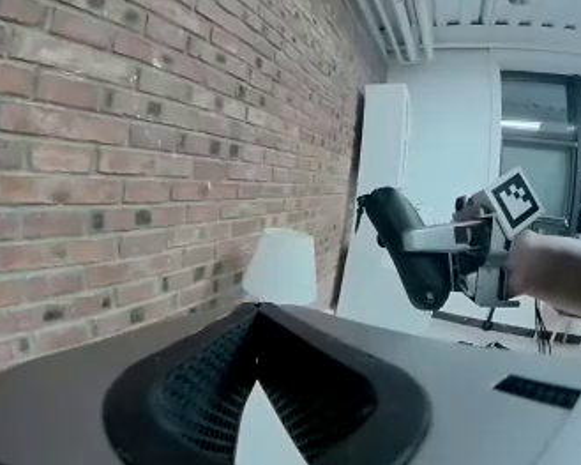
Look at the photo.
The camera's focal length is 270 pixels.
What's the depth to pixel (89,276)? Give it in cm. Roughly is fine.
46 centimeters

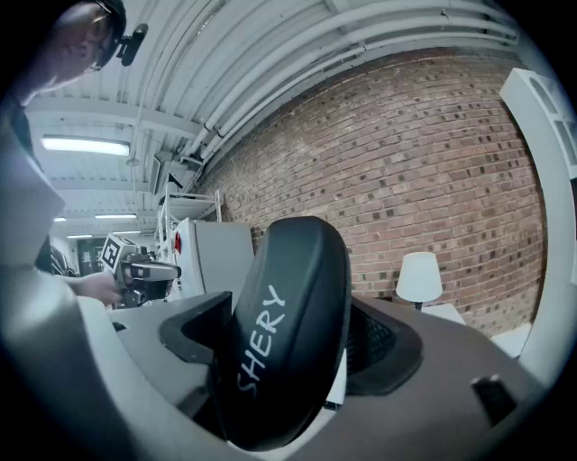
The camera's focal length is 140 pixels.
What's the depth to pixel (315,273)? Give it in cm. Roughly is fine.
7 centimeters

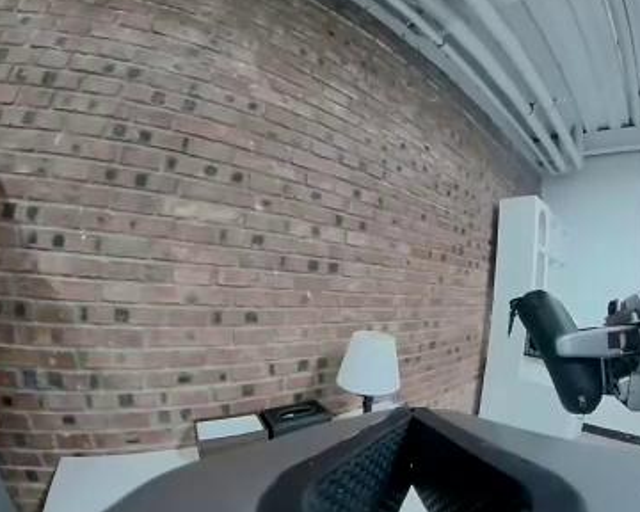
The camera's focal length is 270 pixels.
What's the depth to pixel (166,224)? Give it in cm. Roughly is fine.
76 centimeters

